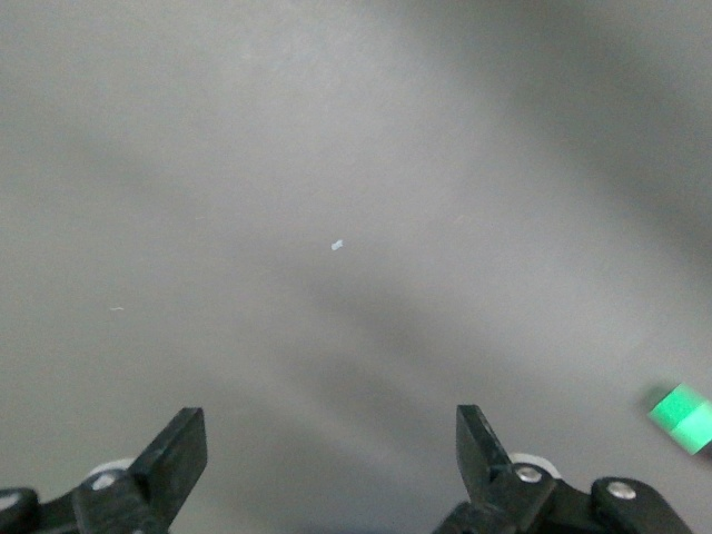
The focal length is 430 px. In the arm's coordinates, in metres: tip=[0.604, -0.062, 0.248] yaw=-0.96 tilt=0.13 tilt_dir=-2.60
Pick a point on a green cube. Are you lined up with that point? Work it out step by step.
Green cube: at (681, 417)
Spot straight below the gripper: (350, 280)
Offset right in the picture ≈ 0.332 m
Offset up in the picture ≈ -0.148 m
Picture right, in the arm's axes = (cos(yaw), sin(yaw)) = (cos(-0.96), sin(-0.96)) = (0.574, -0.819)
Picture up, in the arm's axes = (-sin(yaw), cos(yaw)) = (0.819, 0.574)
Move = offset right × picture right + offset up × picture up = 0.332 × (0.574, -0.819) + (-0.148) × (0.819, 0.574) = (0.069, -0.357) m
Target = tip + move = (0.604, -0.062) + (0.069, -0.357) = (0.673, -0.419) m
Length of the move = √(0.069² + (-0.357)²) = 0.364 m
Lined up (within 0.02 m)? 0.364 ≥ 0.02, so no
